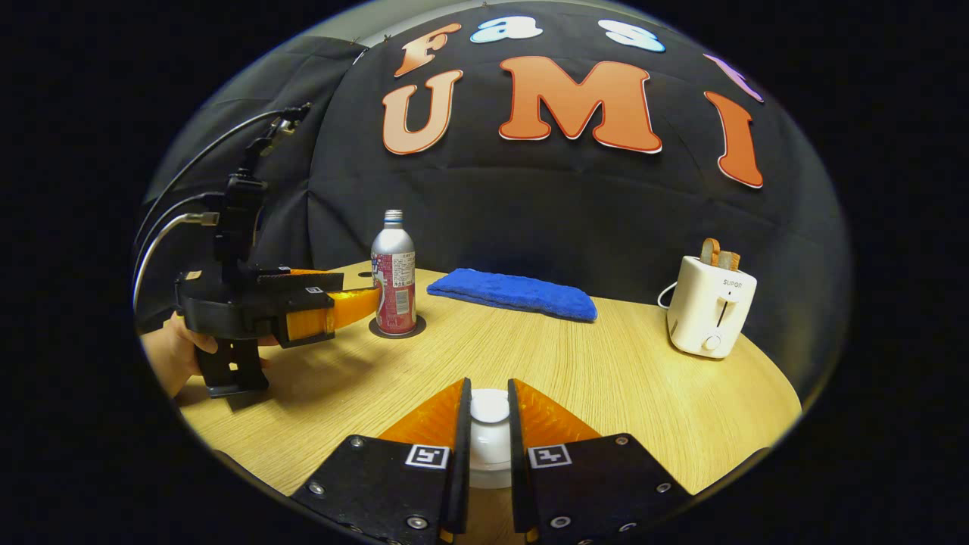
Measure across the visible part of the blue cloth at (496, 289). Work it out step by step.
Physical size ≈ 35.6 cm
Edges: (438, 279), (595, 306)
Size in the image = √((595 − 438)² + (306 − 279)²) = 159 px
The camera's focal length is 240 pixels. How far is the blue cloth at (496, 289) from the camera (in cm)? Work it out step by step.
Distance from the camera = focal length × physical size / size in the image = 240 × 35.6 / 159 = 53.7 cm
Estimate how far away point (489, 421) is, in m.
0.103
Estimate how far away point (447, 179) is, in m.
0.563
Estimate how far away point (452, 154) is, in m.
0.532
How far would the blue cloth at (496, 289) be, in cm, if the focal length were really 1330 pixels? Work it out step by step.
Distance from the camera = focal length × physical size / size in the image = 1330 × 35.6 / 159 = 297.8 cm
